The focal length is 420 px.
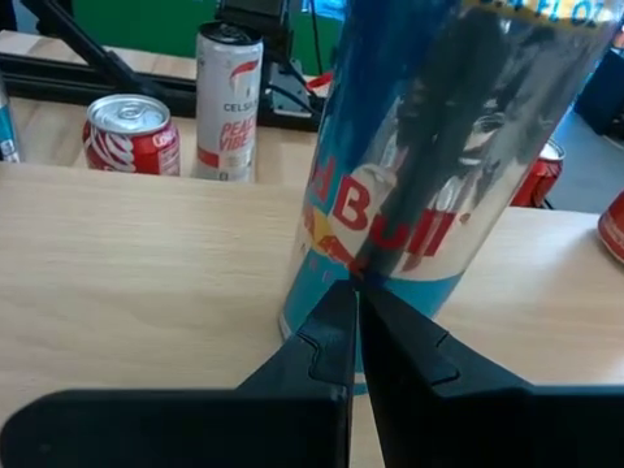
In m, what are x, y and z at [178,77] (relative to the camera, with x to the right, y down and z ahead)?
(-0.182, -0.215, 0.586)

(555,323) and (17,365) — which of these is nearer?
(17,365)

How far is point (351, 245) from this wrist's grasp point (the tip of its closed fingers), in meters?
0.02

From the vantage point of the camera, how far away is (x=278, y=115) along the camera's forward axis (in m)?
0.56

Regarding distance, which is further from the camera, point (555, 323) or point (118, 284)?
point (555, 323)

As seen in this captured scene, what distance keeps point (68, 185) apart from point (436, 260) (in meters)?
0.18

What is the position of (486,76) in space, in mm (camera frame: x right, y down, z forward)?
(33, -30, 79)

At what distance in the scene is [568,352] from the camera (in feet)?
0.60

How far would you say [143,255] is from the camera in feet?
0.60

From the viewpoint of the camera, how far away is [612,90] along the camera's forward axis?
9.967ft

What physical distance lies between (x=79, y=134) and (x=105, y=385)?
16.73 inches

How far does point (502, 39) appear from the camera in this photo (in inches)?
2.92

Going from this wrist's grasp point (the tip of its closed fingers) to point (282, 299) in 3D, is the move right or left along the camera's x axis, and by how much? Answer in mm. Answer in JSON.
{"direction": "left", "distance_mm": 26}

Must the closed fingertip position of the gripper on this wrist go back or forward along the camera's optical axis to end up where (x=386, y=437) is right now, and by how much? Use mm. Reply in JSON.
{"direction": "back", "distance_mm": 27}

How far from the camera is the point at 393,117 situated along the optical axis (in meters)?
0.09

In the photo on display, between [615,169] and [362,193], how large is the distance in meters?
3.28

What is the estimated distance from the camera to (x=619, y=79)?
9.837 feet

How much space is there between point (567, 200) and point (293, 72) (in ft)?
7.25

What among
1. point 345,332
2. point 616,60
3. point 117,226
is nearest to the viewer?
point 345,332

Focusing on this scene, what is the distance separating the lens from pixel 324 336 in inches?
2.93

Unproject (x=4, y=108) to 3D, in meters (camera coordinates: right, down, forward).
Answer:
(-0.275, -0.112, 0.385)

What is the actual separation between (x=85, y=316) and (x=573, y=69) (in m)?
0.17

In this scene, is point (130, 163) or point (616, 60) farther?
point (616, 60)

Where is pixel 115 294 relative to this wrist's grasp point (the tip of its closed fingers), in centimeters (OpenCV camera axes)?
(-9.0, 0.5, 5.7)

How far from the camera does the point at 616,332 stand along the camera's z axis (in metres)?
0.20

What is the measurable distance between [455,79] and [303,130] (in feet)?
1.68

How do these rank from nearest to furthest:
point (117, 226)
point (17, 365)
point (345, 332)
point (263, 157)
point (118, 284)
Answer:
point (345, 332), point (17, 365), point (118, 284), point (117, 226), point (263, 157)
